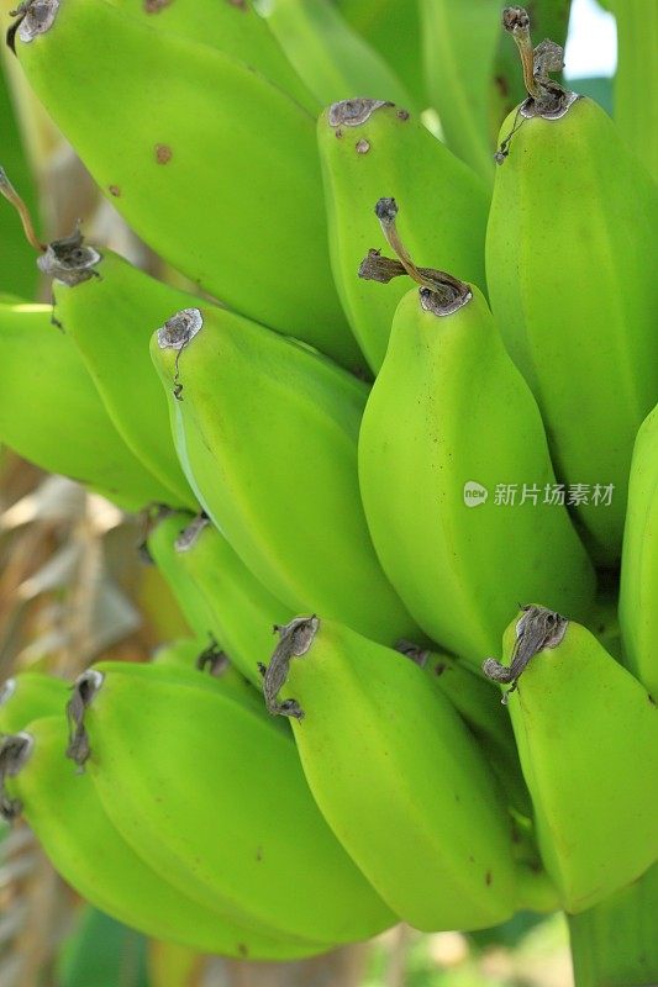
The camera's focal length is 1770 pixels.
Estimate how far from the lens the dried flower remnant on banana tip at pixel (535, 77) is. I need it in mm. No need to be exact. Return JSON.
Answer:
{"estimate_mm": 360}
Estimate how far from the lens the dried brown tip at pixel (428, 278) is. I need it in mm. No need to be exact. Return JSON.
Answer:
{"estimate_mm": 351}
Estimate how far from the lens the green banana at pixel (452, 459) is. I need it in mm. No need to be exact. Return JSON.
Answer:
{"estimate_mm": 356}
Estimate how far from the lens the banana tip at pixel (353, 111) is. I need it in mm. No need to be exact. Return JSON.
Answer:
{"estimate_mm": 389}
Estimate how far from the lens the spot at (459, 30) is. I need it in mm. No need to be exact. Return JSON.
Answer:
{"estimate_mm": 506}
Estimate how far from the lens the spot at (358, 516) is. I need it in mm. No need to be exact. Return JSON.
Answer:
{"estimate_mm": 393}
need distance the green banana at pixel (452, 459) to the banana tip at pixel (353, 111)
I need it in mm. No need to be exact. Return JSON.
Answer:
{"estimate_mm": 86}
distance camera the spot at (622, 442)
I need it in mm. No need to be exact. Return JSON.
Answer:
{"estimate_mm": 386}
